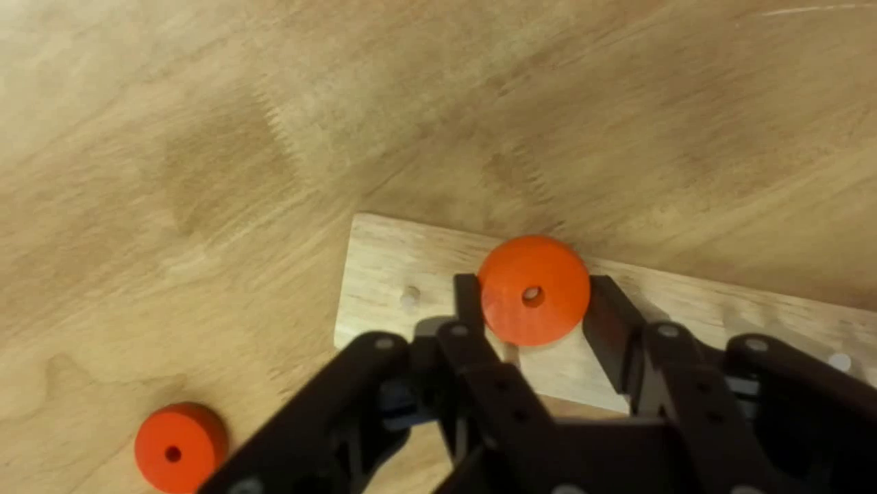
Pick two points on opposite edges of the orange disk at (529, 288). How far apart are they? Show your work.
True span ≈ 3.6 cm
Endpoints: (500, 244), (562, 337)
Apparent span = √((562 − 500)² + (337 − 244)²) = 112 px
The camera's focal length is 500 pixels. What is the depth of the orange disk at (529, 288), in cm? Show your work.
Depth = focal length × true span ÷ apparent span = 500 × 3.6 ÷ 112 = 16.1 cm
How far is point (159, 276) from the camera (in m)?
0.21
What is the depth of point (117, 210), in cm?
20.9
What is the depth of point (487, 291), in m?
0.16
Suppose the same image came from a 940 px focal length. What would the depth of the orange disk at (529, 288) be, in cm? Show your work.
Depth = focal length × true span ÷ apparent span = 940 × 3.6 ÷ 112 = 30.2 cm
